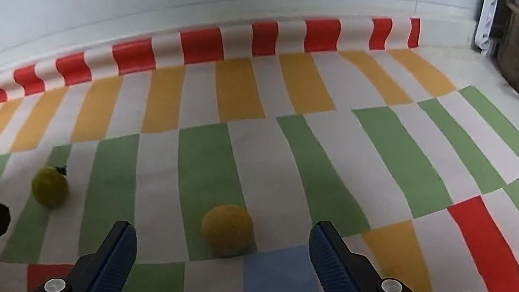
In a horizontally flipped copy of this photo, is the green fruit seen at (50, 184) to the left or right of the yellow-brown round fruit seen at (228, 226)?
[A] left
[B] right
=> [B]
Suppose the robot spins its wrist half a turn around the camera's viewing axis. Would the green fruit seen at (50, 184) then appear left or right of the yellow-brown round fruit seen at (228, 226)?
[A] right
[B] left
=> [A]
